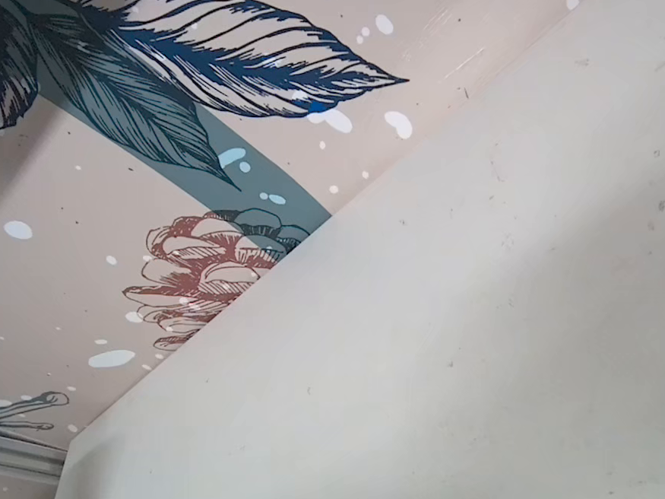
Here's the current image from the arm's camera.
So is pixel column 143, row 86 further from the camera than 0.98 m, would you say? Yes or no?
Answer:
no
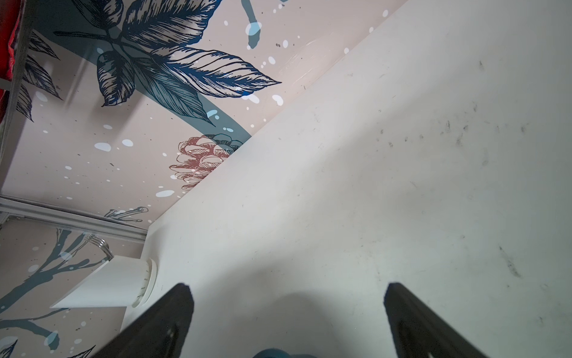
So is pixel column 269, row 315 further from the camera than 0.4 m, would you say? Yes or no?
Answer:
no
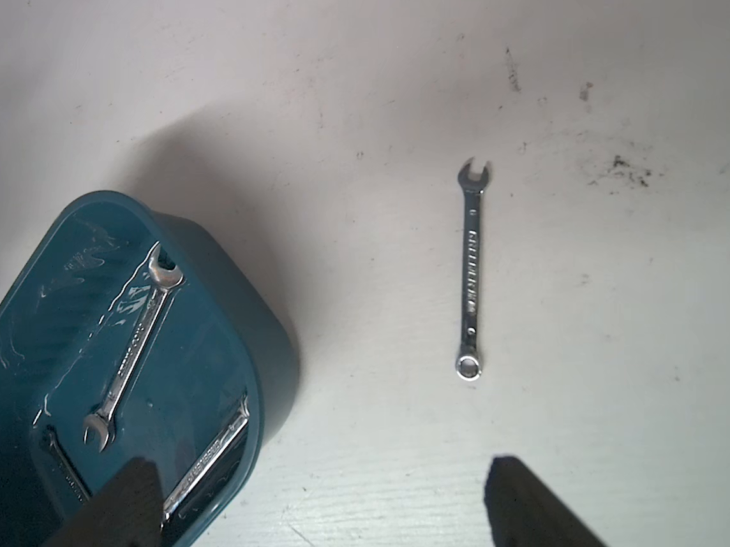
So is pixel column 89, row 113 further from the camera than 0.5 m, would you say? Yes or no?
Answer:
no
